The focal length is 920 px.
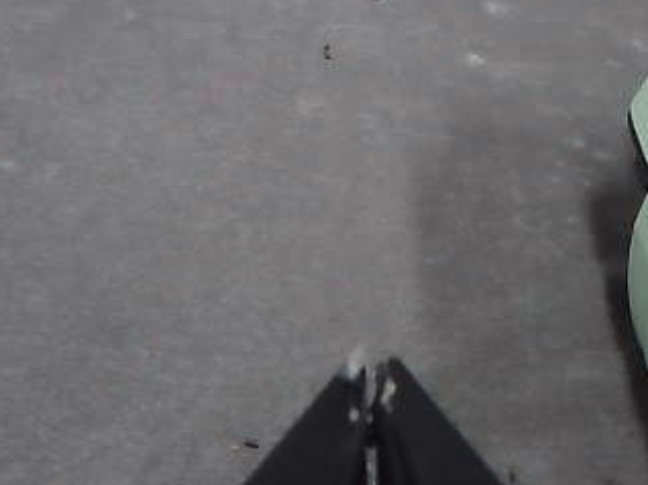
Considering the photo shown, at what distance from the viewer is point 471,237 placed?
343mm

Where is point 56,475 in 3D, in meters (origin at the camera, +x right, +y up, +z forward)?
(-0.069, -0.060, 0.249)

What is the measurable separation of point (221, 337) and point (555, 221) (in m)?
0.142

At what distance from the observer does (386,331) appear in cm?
30.0

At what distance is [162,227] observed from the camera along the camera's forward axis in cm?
33.3

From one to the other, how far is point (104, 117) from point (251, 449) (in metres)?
0.182

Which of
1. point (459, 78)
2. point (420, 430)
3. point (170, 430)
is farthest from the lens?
point (459, 78)

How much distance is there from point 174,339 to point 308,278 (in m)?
0.052

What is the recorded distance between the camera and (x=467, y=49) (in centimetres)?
46.7

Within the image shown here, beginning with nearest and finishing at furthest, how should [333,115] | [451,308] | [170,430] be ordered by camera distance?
[170,430] < [451,308] < [333,115]

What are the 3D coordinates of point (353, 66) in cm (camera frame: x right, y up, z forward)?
(1.4, 8.5, 44.1)

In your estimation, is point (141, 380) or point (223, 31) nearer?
point (141, 380)

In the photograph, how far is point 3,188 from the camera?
34.4cm

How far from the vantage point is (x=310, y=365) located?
0.939 feet

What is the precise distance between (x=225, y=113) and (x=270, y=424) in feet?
0.562

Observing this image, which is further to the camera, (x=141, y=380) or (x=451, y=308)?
(x=451, y=308)

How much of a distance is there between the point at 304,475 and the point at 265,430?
0.578 feet

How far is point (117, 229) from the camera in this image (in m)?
0.331

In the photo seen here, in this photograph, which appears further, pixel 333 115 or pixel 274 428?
pixel 333 115

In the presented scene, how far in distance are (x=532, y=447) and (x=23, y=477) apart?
13.8 cm

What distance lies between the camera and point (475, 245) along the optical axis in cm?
34.0

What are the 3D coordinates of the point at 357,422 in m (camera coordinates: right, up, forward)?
(0.004, -0.020, 0.103)

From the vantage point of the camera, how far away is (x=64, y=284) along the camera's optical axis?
30.6 cm
